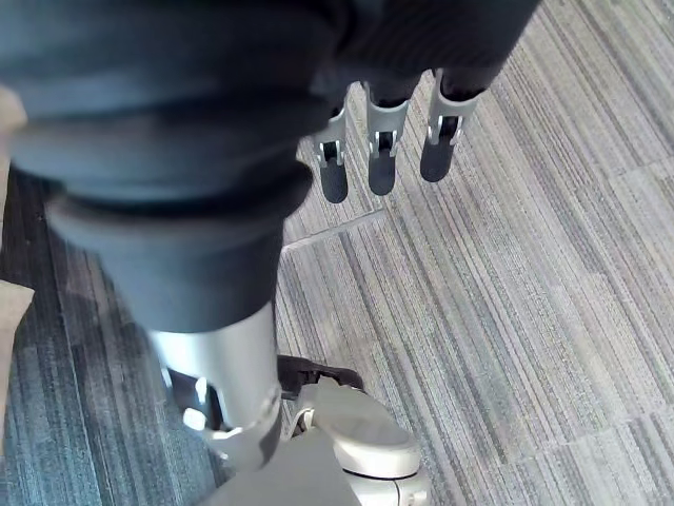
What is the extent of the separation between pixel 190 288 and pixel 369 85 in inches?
4.49

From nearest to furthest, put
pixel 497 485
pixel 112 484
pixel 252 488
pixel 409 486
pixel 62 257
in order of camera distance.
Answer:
pixel 252 488 < pixel 409 486 < pixel 497 485 < pixel 112 484 < pixel 62 257

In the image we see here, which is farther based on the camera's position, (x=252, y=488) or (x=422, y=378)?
(x=422, y=378)

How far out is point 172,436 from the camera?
0.558m

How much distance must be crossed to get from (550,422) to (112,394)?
27.89 inches

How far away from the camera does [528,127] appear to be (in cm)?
58.4

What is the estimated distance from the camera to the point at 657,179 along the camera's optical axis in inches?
21.11

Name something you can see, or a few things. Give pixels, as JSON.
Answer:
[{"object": "floor", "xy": [548, 274]}]

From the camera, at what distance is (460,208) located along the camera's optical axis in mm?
574

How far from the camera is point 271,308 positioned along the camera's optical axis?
87 millimetres

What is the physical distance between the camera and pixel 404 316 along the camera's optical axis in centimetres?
54.7

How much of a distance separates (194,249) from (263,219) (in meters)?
0.014

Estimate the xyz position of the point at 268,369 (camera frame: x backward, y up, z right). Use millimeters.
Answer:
(-96, -29, -15)

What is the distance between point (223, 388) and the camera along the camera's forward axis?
89 mm

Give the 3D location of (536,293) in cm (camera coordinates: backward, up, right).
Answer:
(-52.7, -3.9, 34.0)

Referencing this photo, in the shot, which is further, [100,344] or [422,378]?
[100,344]

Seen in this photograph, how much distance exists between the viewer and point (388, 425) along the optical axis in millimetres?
334
